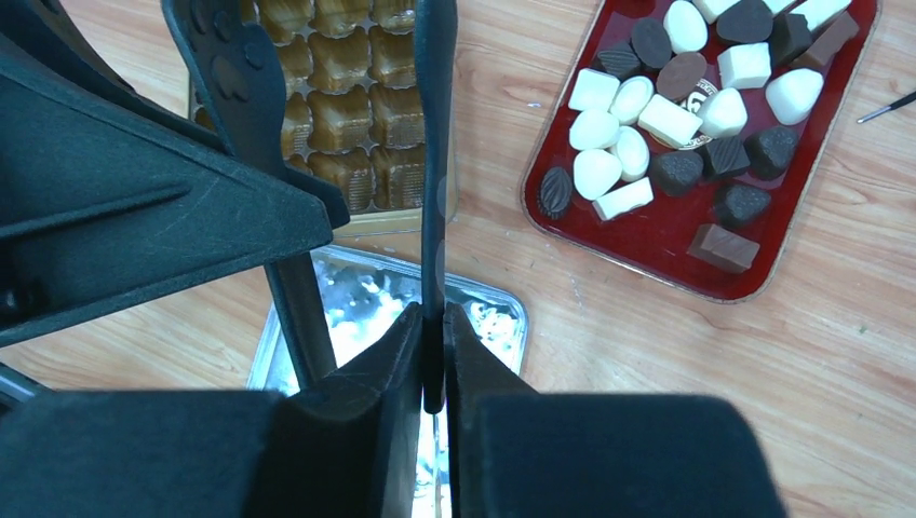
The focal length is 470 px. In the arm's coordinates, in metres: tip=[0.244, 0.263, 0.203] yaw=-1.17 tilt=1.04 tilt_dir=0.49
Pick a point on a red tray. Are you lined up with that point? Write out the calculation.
Red tray: pixel (644, 240)
Spot straight below the gripper: (487, 328)
Offset right in the picture ≈ 0.110 m
Offset up in the picture ≈ 0.059 m
Picture right, in the arm's axes = (cos(yaw), sin(yaw)) = (cos(-1.17), sin(-1.17)) = (0.390, -0.921)
Picture up, in the arm's axes = (-sin(yaw), cos(yaw)) = (0.921, 0.390)
Move = offset right · picture right + offset up · picture up = 0.110 · (0.390, -0.921) + 0.059 · (0.921, 0.390) = (0.097, -0.078) m
Goal = tip + move = (0.244, 0.263) + (0.097, -0.078) = (0.341, 0.185) m
Distance to move = √(0.097² + (-0.078)²) = 0.124 m
Lined up (within 0.02 m)? 0.124 ≥ 0.02, so no
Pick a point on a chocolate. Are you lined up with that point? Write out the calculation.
Chocolate: pixel (719, 247)
Spot straight below the gripper: (487, 328)
Offset right in the picture ≈ 0.152 m
Offset up in the picture ≈ 0.049 m
Picture right, in the arm's axes = (cos(yaw), sin(yaw)) = (cos(-1.17), sin(-1.17)) = (0.390, -0.921)
Picture up, in the arm's axes = (-sin(yaw), cos(yaw)) = (0.921, 0.390)
Move = offset right · picture right + offset up · picture up = 0.152 · (0.390, -0.921) + 0.049 · (0.921, 0.390) = (0.104, -0.121) m
Goal = tip + move = (0.244, 0.263) + (0.104, -0.121) = (0.348, 0.142) m
Distance to move = √(0.104² + (-0.121)²) = 0.160 m
Lined up (within 0.02 m)? 0.160 ≥ 0.02, so no
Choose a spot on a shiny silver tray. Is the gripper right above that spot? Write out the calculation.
Shiny silver tray: pixel (367, 281)
Spot straight below the gripper: (487, 328)
Offset right in the picture ≈ -0.088 m
Offset up in the picture ≈ 0.034 m
Picture right, in the arm's axes = (cos(yaw), sin(yaw)) = (cos(-1.17), sin(-1.17)) = (0.390, -0.921)
Picture up, in the arm's axes = (-sin(yaw), cos(yaw)) = (0.921, 0.390)
Move = offset right · picture right + offset up · picture up = -0.088 · (0.390, -0.921) + 0.034 · (0.921, 0.390) = (-0.003, 0.094) m
Goal = tip + move = (0.244, 0.263) + (-0.003, 0.094) = (0.241, 0.357) m
Distance to move = √((-0.003)² + 0.094²) = 0.094 m
Lined up (within 0.02 m)? 0.094 ≥ 0.02, so no
